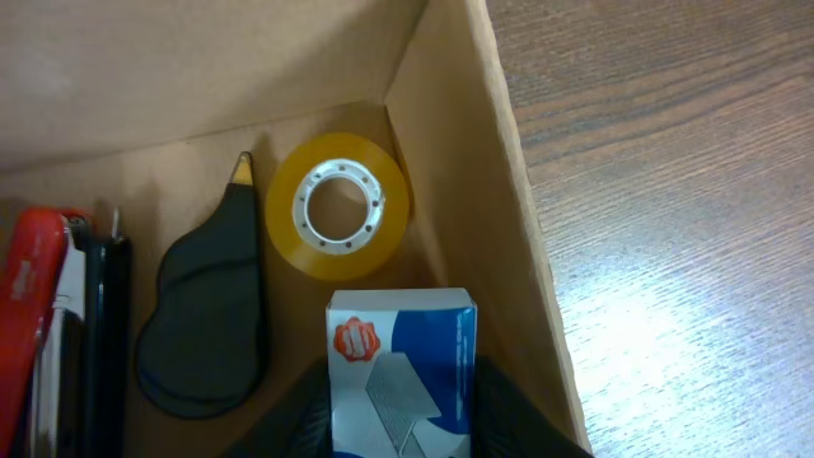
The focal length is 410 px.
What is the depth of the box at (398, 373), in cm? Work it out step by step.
Actual size ≈ 2.8 cm
Edge pixels: (330, 373), (472, 373)
Size in pixels = 472 - 330 = 142 px
Distance from the camera = focal length · actual size / size in pixels = 410 · 2.8 / 142 = 8.1 cm
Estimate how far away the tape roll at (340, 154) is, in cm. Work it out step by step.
Actual size ≈ 5.7 cm
Edge pixels: (307, 272), (369, 140)
Size in pixels = √((369 - 307)² + (272 - 140)²) = 146 px
Distance from the camera = focal length · actual size / size in pixels = 410 · 5.7 / 146 = 16.0 cm
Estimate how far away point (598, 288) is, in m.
0.201
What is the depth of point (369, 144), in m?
0.163
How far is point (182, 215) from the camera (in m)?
0.168
